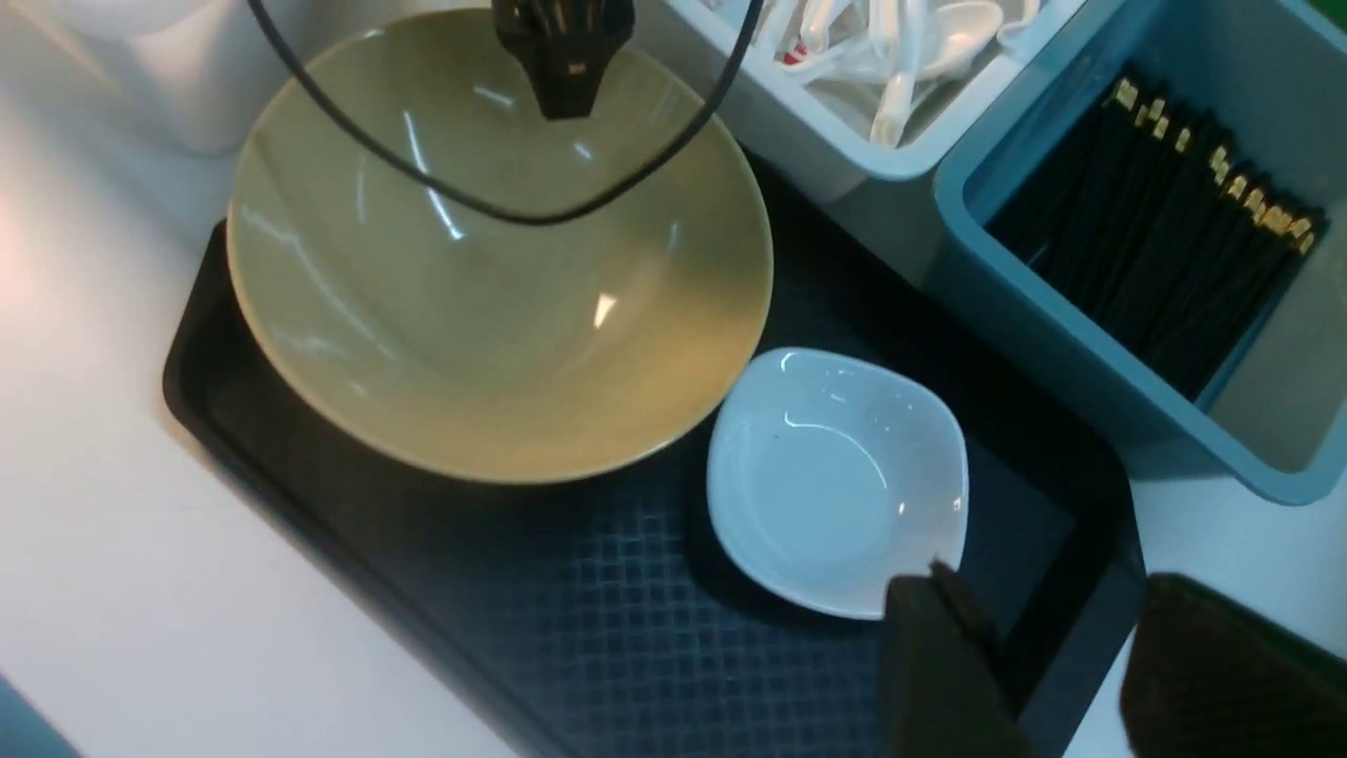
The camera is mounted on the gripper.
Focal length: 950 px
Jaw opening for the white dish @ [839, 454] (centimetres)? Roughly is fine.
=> Maybe 12 cm.
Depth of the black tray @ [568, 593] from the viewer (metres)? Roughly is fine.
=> The camera is 0.42 m from the black tray @ [568, 593].
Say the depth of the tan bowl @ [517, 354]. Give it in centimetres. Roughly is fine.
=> Estimated at 44 cm.
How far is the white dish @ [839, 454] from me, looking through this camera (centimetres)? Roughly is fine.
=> Its depth is about 47 cm.
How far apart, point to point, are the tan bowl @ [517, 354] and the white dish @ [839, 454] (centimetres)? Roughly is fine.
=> I'd say 16 cm.
